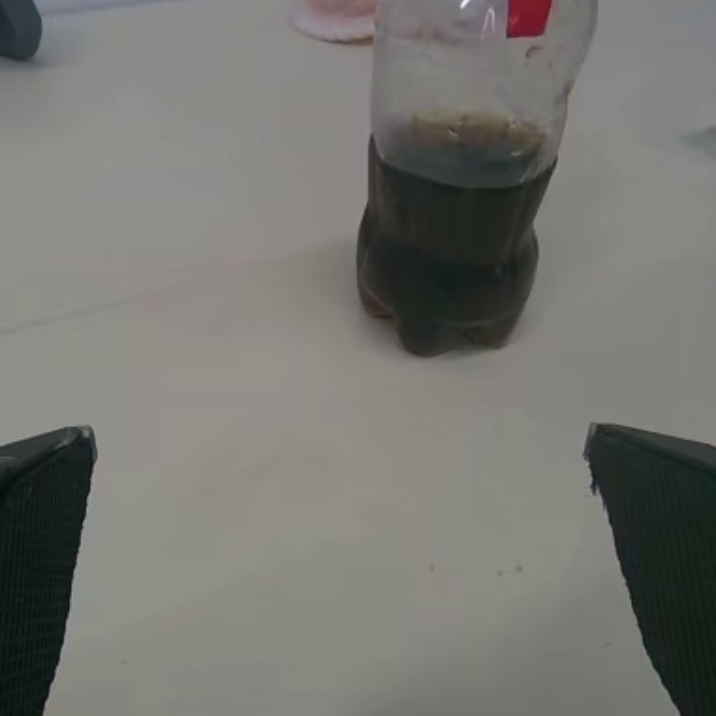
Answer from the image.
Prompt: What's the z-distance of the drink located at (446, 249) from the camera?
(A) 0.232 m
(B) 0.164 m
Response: (A) 0.232 m

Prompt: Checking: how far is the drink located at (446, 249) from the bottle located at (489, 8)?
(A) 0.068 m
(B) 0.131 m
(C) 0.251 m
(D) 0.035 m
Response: (A) 0.068 m

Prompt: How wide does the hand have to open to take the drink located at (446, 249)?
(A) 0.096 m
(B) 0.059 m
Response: (B) 0.059 m

